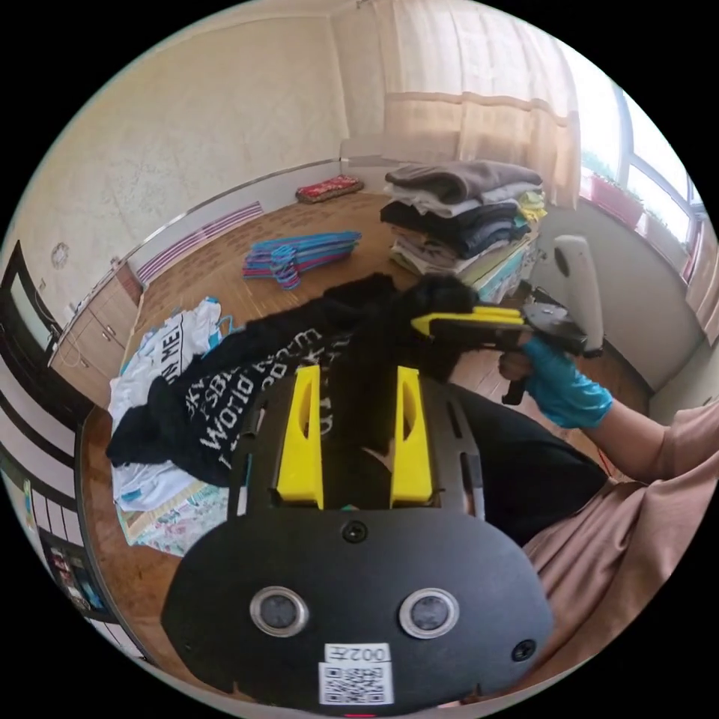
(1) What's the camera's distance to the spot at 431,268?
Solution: 57.3 cm.
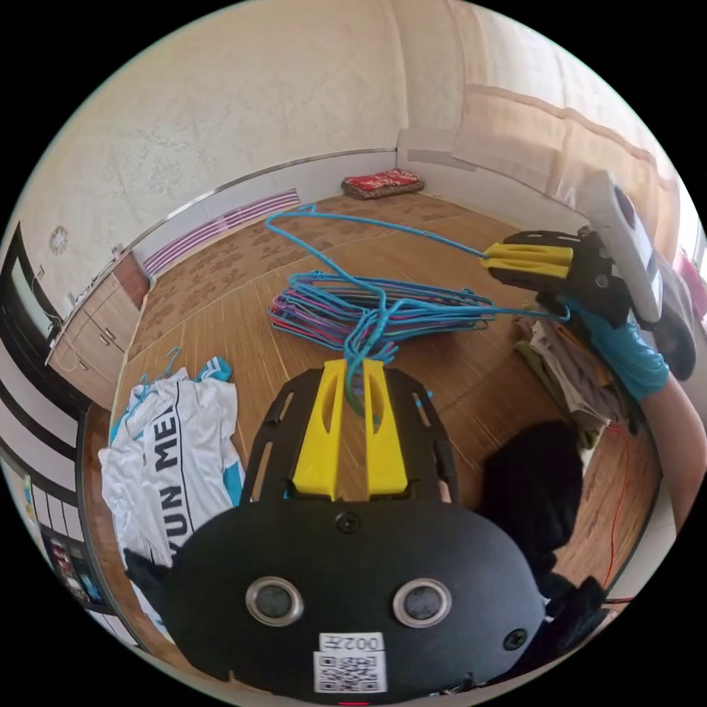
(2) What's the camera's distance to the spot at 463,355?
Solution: 41.6 cm.
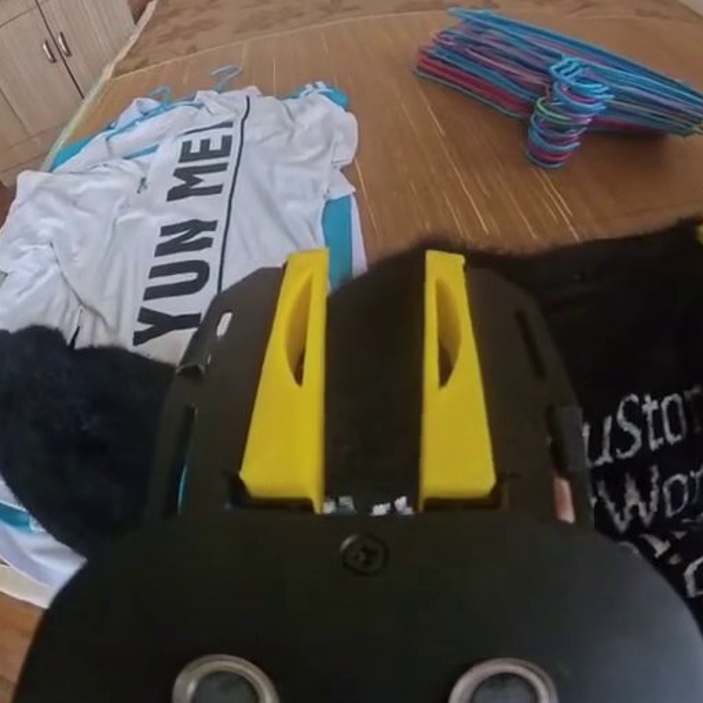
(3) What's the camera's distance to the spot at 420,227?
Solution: 41.7 cm.
